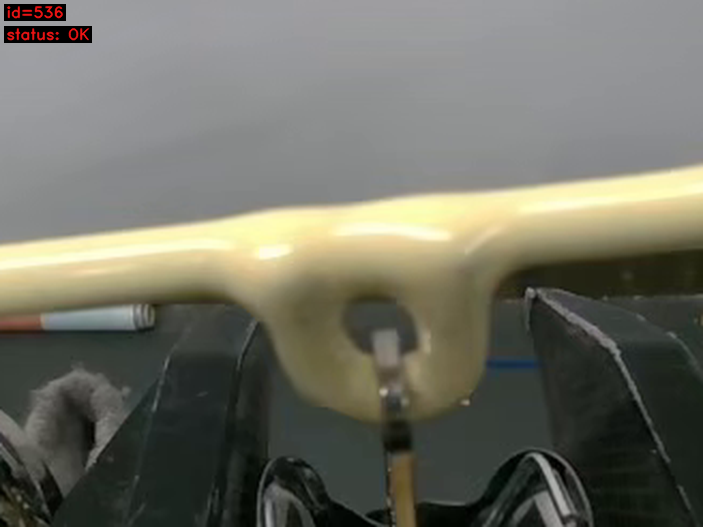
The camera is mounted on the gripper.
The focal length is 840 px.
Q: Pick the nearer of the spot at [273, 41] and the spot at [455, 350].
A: the spot at [455, 350]
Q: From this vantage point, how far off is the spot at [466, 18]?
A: 0.768 m
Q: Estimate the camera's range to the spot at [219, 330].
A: 0.077 m
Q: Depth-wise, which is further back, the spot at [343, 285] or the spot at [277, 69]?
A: the spot at [277, 69]
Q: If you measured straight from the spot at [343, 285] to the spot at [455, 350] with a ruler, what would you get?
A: 0.012 m
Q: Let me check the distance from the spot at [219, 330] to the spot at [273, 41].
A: 0.746 m
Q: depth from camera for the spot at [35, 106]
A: 0.842 m
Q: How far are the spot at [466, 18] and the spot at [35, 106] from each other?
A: 0.442 m
